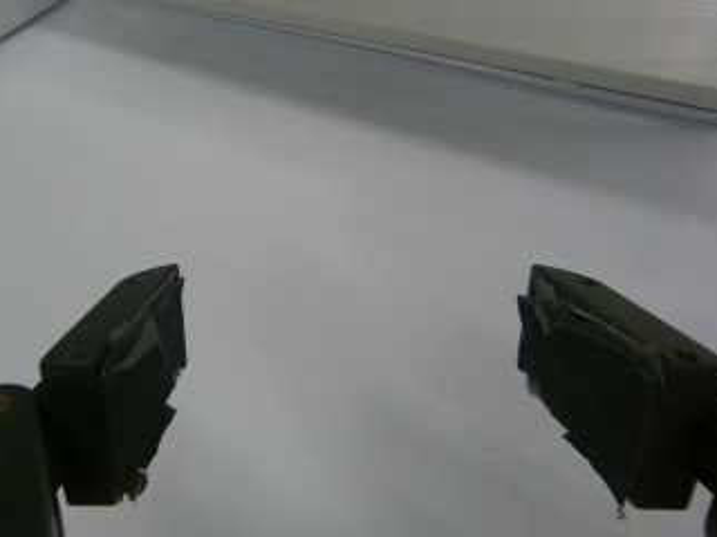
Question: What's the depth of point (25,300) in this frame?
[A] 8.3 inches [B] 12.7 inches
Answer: A

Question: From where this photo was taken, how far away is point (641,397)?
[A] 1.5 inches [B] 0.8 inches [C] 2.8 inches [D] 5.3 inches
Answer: C

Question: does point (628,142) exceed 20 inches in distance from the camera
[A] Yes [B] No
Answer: B

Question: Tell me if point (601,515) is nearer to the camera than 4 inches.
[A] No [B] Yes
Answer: A

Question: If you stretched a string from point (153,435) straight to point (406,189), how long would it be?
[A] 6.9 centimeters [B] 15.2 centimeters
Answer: B

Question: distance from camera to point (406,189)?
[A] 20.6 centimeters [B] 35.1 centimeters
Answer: A

